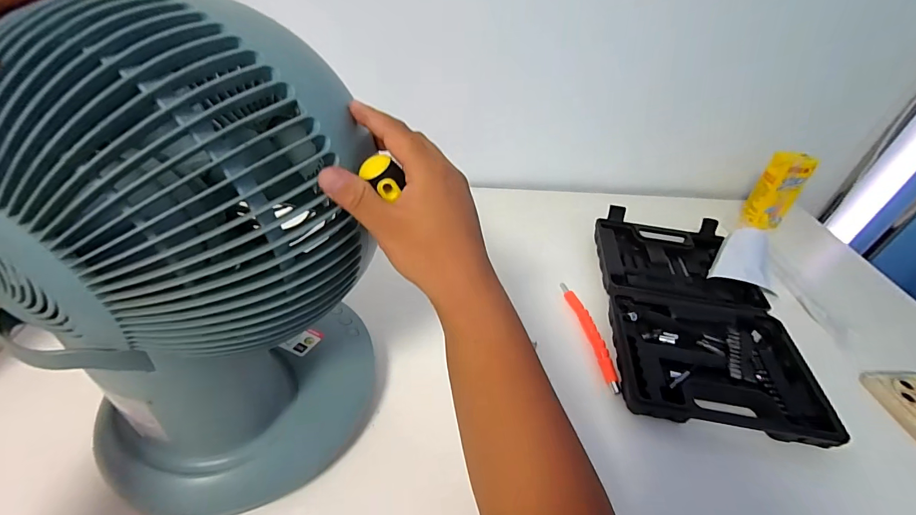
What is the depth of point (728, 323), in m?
0.500
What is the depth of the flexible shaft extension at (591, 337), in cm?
48.8
